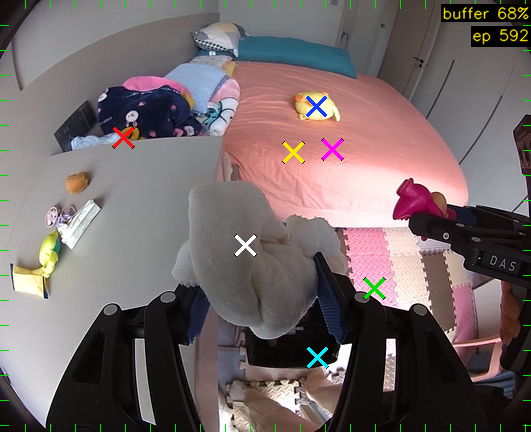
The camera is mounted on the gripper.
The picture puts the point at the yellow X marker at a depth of 750 millimeters.
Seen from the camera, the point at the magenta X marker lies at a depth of 778 millimeters.
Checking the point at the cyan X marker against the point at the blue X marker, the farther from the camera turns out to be the point at the blue X marker.
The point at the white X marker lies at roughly 82 millimeters from the camera.
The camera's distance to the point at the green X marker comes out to 918 millimeters.
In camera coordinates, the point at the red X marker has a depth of 360 millimeters.
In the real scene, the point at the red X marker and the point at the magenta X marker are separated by 728 millimeters, point to point.
